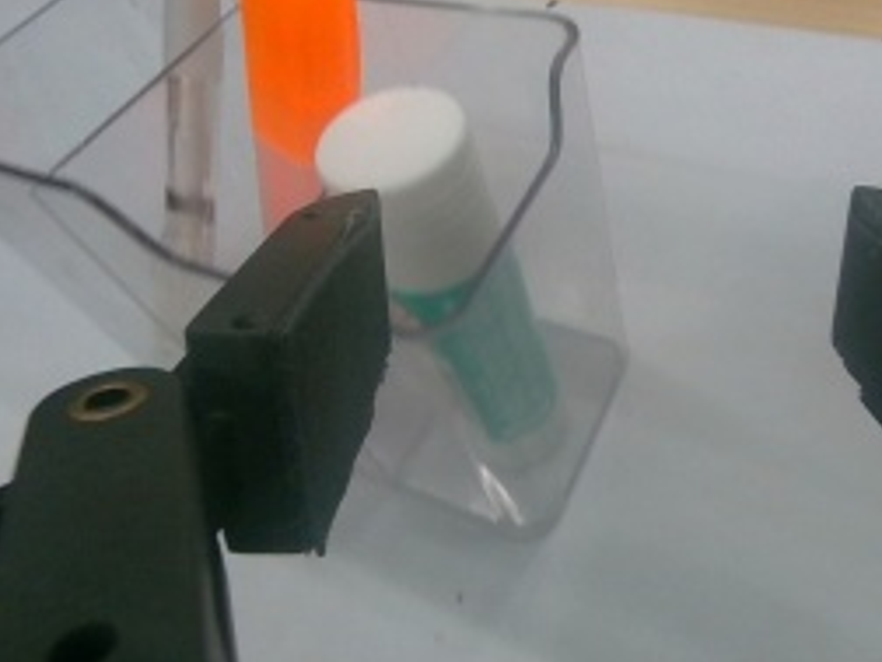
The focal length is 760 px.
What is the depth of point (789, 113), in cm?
25.7
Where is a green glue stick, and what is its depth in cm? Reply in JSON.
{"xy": [397, 152], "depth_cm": 12.8}
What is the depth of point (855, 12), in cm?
32.0
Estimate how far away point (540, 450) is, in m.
0.180
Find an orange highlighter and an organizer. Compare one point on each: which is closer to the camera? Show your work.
Orange highlighter: pixel (299, 8), depth ≈ 13.3 cm
Organizer: pixel (36, 134), depth ≈ 17.0 cm
Depths: 13.3 < 17.0
Answer: orange highlighter
